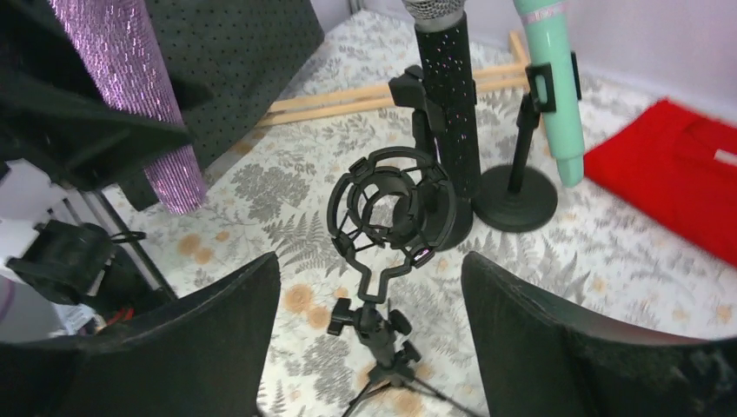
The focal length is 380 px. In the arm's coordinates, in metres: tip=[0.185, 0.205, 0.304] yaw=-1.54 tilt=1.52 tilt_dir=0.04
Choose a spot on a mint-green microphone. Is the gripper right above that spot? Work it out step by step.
Mint-green microphone: at (551, 56)
Spot straight below the gripper: (425, 403)
Gap right in the picture ≈ 0.149 m
Gap up in the picture ≈ 0.239 m
Picture right, in the arm's axes = (cos(yaw), sin(yaw)) = (cos(-1.54), sin(-1.54)) = (0.031, -1.000)
Picture up, in the arm's axes = (-sin(yaw), cos(yaw)) = (1.000, 0.031)
Move = gap right * picture right + gap up * picture up = 0.149 * (0.031, -1.000) + 0.239 * (1.000, 0.031) = (0.244, -0.142) m
Target = tip + move = (0.185, 0.205) + (0.244, -0.142) = (0.429, 0.063) m
Distance to move = sqrt(0.244^2 + (-0.142)^2) = 0.282 m
Lined up (within 0.02 m)? 0.282 >= 0.02, so no
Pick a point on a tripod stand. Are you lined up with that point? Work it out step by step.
Tripod stand: at (377, 330)
Spot straight below the gripper: (425, 403)
Gap right in the picture ≈ -0.020 m
Gap up in the picture ≈ 0.016 m
Picture right, in the arm's axes = (cos(yaw), sin(yaw)) = (cos(-1.54), sin(-1.54)) = (0.031, -1.000)
Picture up, in the arm's axes = (-sin(yaw), cos(yaw)) = (1.000, 0.031)
Move = gap right * picture right + gap up * picture up = -0.020 * (0.031, -1.000) + 0.016 * (1.000, 0.031) = (0.015, 0.020) m
Target = tip + move = (0.185, 0.205) + (0.015, 0.020) = (0.200, 0.225) m
Distance to move = sqrt(0.015^2 + 0.020^2) = 0.025 m
Lined up (within 0.02 m)? 0.025 >= 0.02, so no
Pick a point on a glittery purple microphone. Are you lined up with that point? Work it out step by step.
Glittery purple microphone: at (109, 28)
Spot straight below the gripper: (425, 403)
Gap right in the picture ≈ -0.125 m
Gap up in the picture ≈ 0.114 m
Picture right, in the arm's axes = (cos(yaw), sin(yaw)) = (cos(-1.54), sin(-1.54)) = (0.031, -1.000)
Picture up, in the arm's axes = (-sin(yaw), cos(yaw)) = (1.000, 0.031)
Move = gap right * picture right + gap up * picture up = -0.125 * (0.031, -1.000) + 0.114 * (1.000, 0.031) = (0.110, 0.129) m
Target = tip + move = (0.185, 0.205) + (0.110, 0.129) = (0.295, 0.334) m
Distance to move = sqrt(0.110^2 + 0.129^2) = 0.170 m
Lined up (within 0.02 m)? 0.170 >= 0.02, so no
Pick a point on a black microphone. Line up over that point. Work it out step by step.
Black microphone: at (441, 28)
Spot straight below the gripper: (425, 403)
Gap right in the picture ≈ 0.048 m
Gap up in the picture ≈ 0.190 m
Picture right, in the arm's axes = (cos(yaw), sin(yaw)) = (cos(-1.54), sin(-1.54)) = (0.031, -1.000)
Picture up, in the arm's axes = (-sin(yaw), cos(yaw)) = (1.000, 0.031)
Move = gap right * picture right + gap up * picture up = 0.048 * (0.031, -1.000) + 0.190 * (1.000, 0.031) = (0.191, -0.042) m
Target = tip + move = (0.185, 0.205) + (0.191, -0.042) = (0.376, 0.163) m
Distance to move = sqrt(0.191^2 + (-0.042)^2) = 0.196 m
Lined up to begin with (within 0.02 m)? 0.196 >= 0.02, so no
